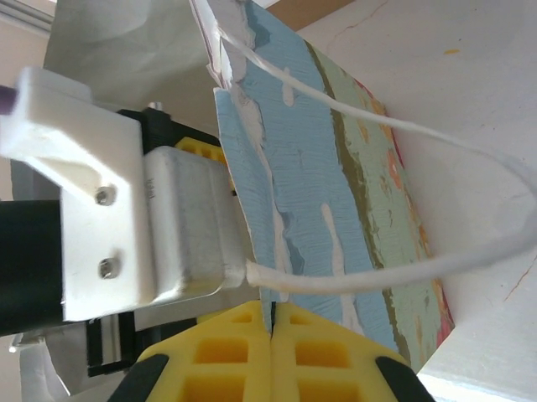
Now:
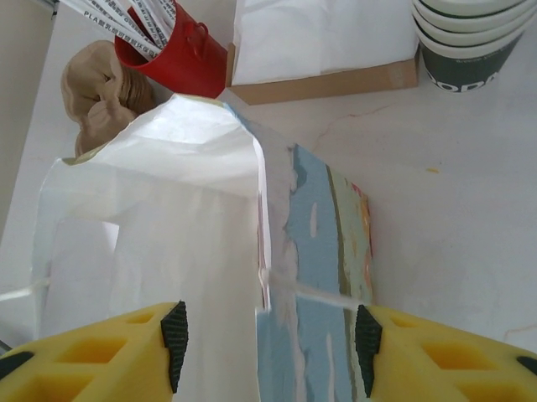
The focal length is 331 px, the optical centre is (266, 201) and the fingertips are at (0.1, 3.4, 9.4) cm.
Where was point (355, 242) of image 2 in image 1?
[365, 129]
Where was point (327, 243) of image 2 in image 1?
[314, 116]
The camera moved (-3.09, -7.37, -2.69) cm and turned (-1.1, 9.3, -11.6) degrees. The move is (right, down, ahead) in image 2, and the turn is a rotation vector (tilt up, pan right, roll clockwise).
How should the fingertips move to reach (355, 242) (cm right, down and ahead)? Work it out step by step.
In image 1: (365, 129)
Lens distortion: small
With the camera's turn undone = (365, 129) rotated by (1.1, -9.3, 11.6) degrees = (322, 141)
Shift in y = 141 − 242 = -101 px
Pixels from centre = 141 − 201 = -60 px
Depth = (focal length × move down − pixels from centre × move ahead) / shift = (331 × (-7.37) − (-60) × (-2.69)) / (-101) = (-2439.47 − 161.4) / (-101) = -2600.87 / (-101) = 25.8 cm
Right of the camera = (x − centre x) × depth / focal length = (355 − 266) × 25.8 / 331 = 6.9 cm
Down from the camera = (y − centre y) × depth / focal length = (242 − 201) × 25.8 / 331 = 3.2 cm
From the fingertips = (right, down, depth) − fingertips = (6.9, 3.2, 25.8) − (0.1, 3.4, 9.4) = (6.8, -0.2, 16.4) cm
Between the fingers? no
